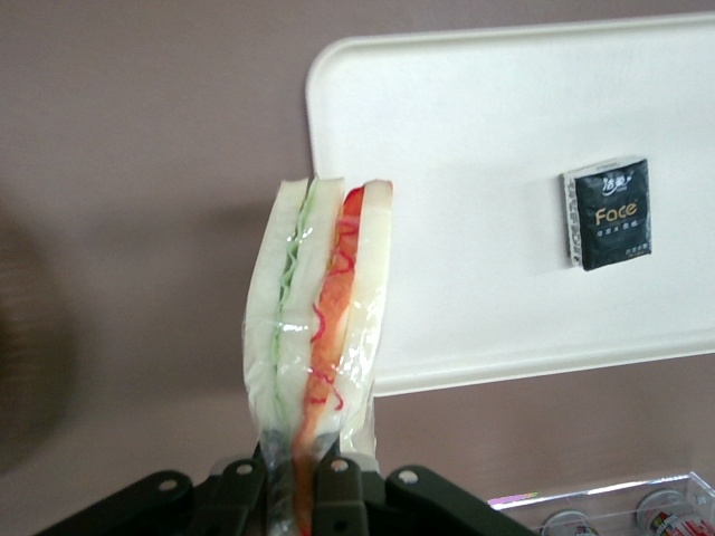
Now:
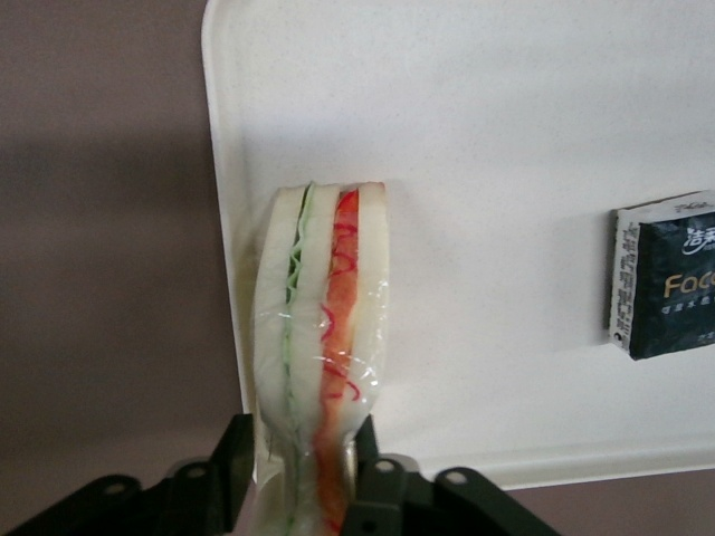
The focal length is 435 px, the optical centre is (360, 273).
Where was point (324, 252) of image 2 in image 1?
moved
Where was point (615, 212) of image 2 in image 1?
[562, 175]
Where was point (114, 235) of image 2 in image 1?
[251, 213]
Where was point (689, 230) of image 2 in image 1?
[605, 180]
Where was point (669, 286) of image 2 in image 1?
[598, 217]
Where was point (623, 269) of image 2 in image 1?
[571, 211]
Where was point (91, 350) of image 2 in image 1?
[234, 290]
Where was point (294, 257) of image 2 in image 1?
moved
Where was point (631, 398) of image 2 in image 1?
[597, 308]
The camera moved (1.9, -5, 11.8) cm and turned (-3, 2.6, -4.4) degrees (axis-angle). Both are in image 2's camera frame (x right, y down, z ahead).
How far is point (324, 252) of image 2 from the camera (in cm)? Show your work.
Same point in image 1: it moved, so can't triangulate
Estimated depth ~ 14.4 cm
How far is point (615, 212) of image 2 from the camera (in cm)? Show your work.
Same point in image 1: (562, 175)
Lens distortion: small
With the camera's turn undone = (562, 175) rotated by (3, -2.6, 4.4) degrees = (548, 168)
Disparity in x = 548 - 615 = -67 px
Pixels from centre = 548 - 360 = 188 px
Depth = (focal length * move right - pixels from centre * move ahead) / disparity = (435 * 1.9 - 188 * 11.8) / (-67) = (826.5 - 2218.4) / (-67) = -1391.9 / (-67) = 20.8 cm
